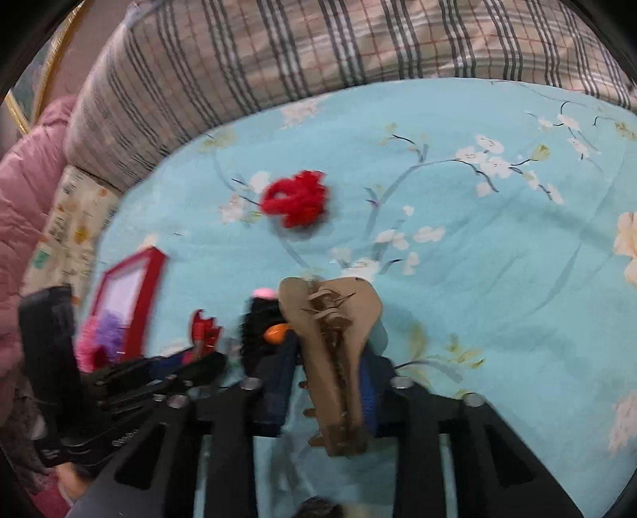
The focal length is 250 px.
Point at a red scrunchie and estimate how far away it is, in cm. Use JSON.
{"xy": [297, 198], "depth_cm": 18.7}
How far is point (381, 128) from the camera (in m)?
0.20
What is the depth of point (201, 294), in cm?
23.4
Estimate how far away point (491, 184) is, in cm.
12.8
